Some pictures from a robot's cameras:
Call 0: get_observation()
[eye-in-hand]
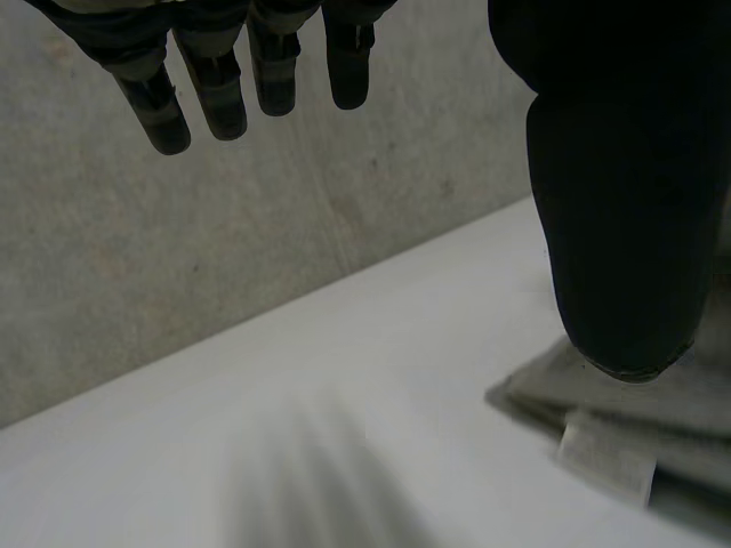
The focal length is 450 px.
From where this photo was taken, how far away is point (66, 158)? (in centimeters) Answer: 55.6 centimeters
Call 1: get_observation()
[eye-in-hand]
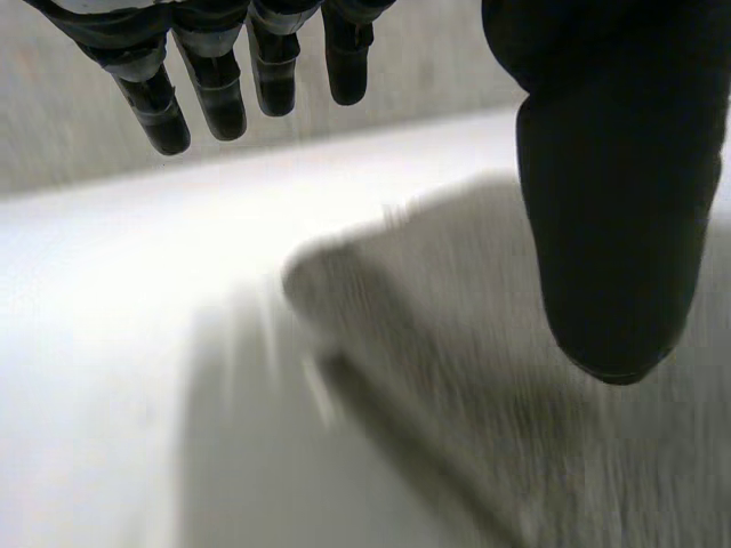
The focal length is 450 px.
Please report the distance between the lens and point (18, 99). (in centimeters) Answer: 55.5 centimeters
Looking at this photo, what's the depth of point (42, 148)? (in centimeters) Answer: 58.5 centimeters
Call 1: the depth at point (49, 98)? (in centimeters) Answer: 56.3 centimeters
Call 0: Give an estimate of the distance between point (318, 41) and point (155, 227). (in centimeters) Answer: 35.1 centimeters
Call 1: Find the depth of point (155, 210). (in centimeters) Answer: 51.4 centimeters
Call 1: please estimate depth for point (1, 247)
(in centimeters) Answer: 46.6 centimeters
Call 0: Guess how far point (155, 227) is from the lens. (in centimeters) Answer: 60.7 centimeters
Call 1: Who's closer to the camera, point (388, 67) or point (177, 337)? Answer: point (177, 337)
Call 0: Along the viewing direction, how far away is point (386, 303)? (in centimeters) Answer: 57.0 centimeters
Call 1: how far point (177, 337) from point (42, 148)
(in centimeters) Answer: 42.4 centimeters
